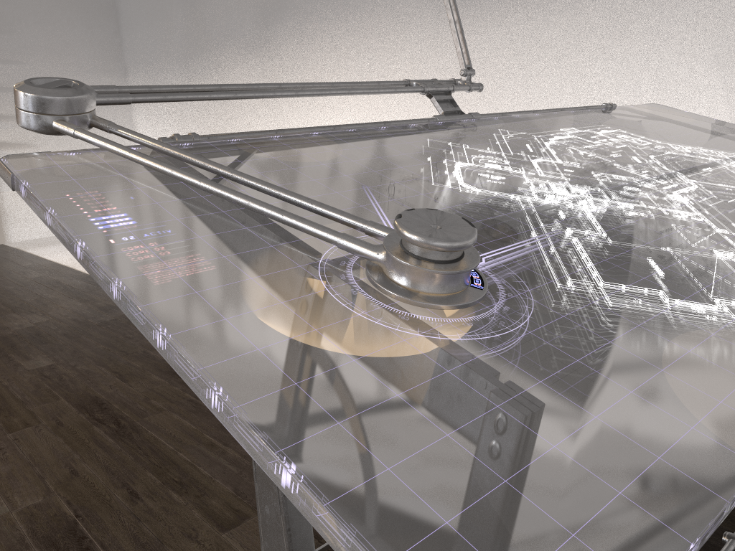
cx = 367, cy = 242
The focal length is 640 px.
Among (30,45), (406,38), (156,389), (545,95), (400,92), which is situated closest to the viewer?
(400,92)

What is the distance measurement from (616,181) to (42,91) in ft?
3.32

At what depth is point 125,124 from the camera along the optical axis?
24.1 feet

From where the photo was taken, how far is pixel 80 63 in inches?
274

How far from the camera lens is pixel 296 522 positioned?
78cm

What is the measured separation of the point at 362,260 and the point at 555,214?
39cm

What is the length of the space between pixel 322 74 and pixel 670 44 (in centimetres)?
251

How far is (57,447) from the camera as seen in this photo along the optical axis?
199 centimetres

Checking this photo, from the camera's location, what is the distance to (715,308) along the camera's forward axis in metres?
0.76

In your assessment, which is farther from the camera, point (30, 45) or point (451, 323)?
point (30, 45)

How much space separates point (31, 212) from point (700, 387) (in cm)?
729

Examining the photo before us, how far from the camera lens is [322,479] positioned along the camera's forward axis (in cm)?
43

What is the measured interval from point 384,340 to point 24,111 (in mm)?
732

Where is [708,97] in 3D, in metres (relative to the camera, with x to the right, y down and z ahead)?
(1.49, -0.63, 2.77)

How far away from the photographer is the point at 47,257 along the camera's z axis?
557cm

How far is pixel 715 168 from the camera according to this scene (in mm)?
1435

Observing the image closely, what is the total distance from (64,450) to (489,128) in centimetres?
159

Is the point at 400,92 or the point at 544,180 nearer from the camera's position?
the point at 544,180

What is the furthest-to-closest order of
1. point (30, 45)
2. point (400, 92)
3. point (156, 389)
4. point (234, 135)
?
point (30, 45), point (156, 389), point (400, 92), point (234, 135)

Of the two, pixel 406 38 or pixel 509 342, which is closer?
pixel 509 342

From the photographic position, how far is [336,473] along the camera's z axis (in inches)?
17.2

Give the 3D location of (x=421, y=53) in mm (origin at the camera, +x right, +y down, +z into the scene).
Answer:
(336, -1170, 3937)

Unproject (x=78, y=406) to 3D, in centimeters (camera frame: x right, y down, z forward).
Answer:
(-104, 59, 229)
